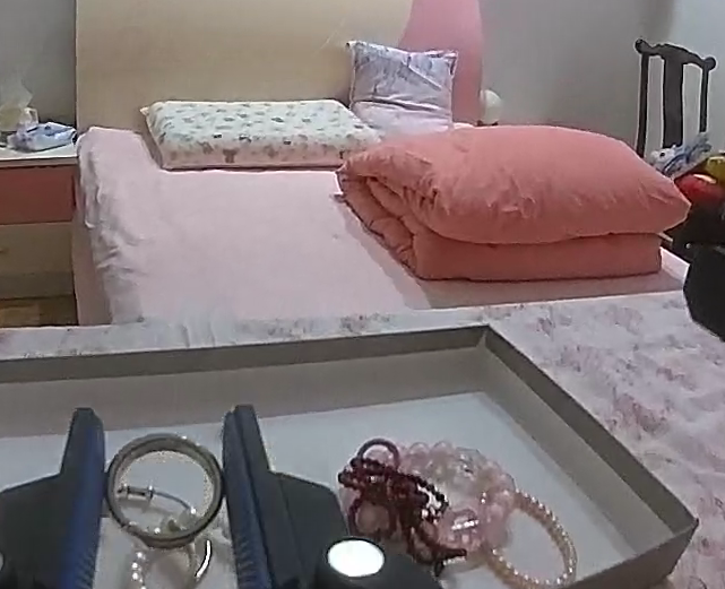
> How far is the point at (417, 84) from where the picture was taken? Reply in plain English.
Along the camera's viewing axis, the point at (417, 84) is 234.7 cm out.
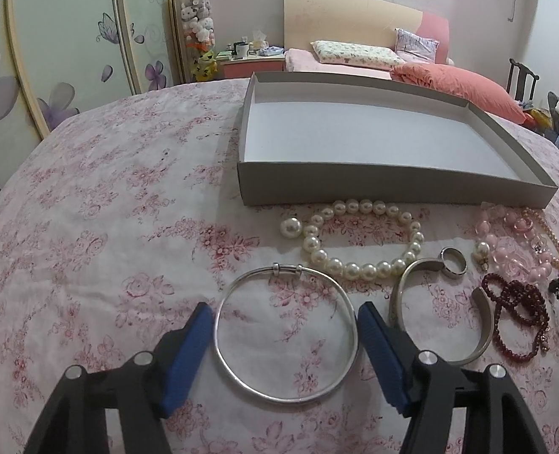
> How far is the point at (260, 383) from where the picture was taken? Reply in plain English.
Along the camera's viewing axis, the point at (260, 383) is 9.9 cm out.
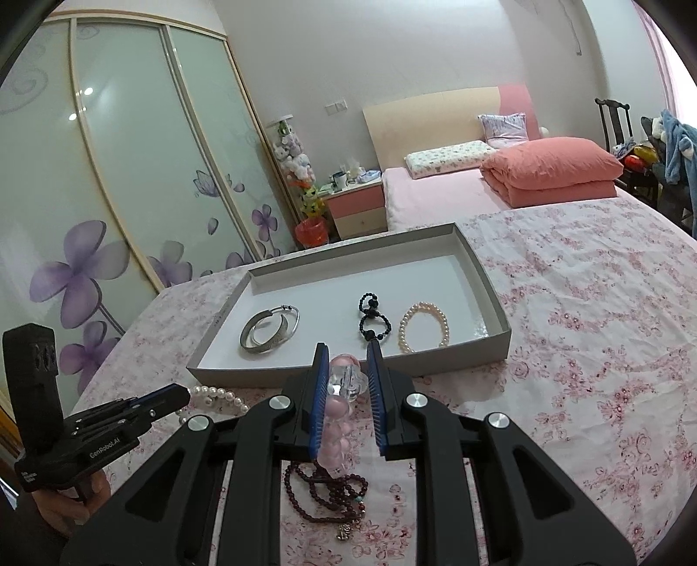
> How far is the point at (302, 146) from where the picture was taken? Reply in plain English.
Along the camera's viewing axis, the point at (302, 146) is 209.0 cm out.
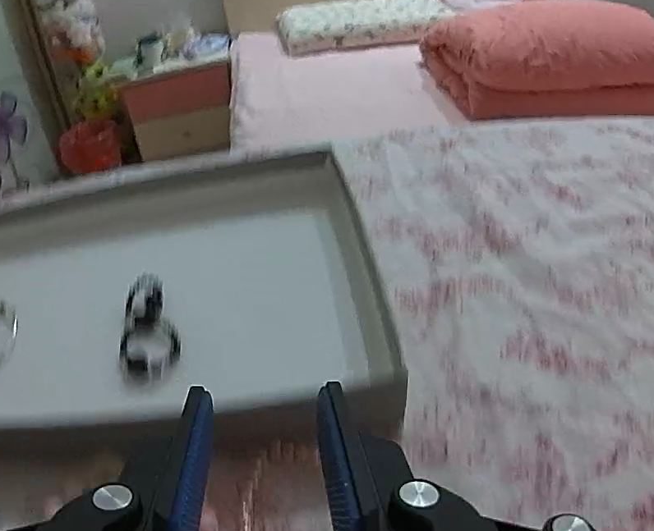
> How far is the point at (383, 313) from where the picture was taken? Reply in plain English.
Along the camera's viewing axis, the point at (383, 313) is 22.2 cm out.
